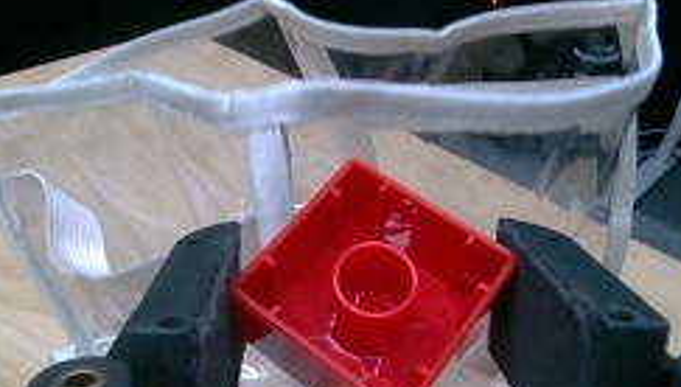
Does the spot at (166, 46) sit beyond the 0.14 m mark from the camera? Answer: Yes
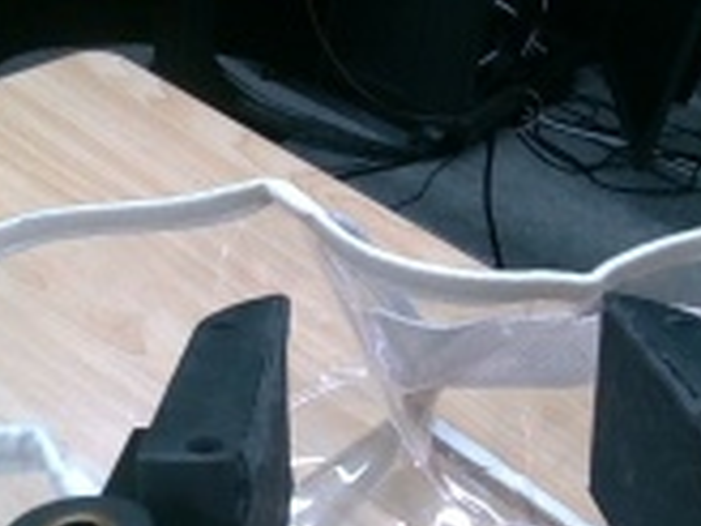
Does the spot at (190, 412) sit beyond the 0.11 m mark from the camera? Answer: No
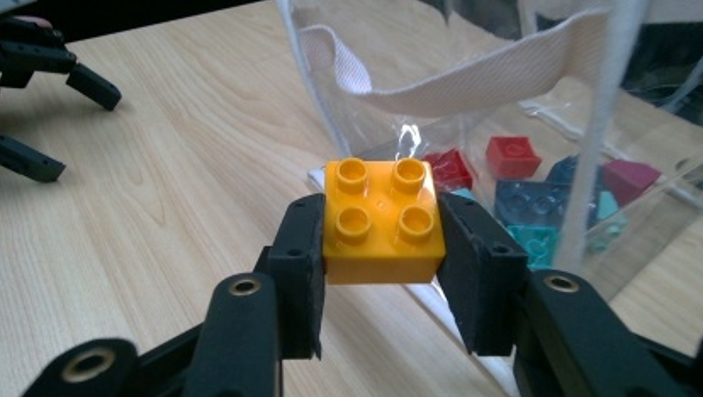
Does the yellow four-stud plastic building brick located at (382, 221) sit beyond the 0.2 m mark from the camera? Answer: No
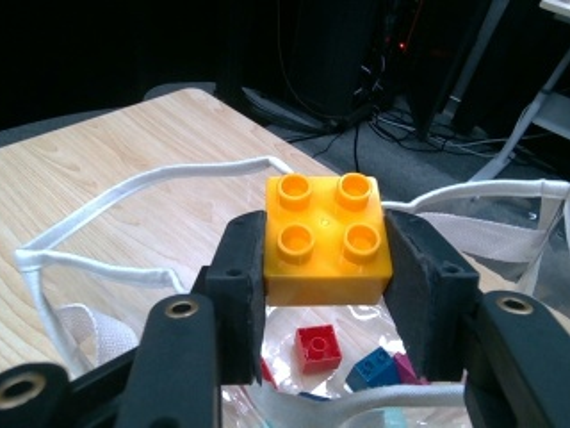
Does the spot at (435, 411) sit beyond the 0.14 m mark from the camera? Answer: Yes
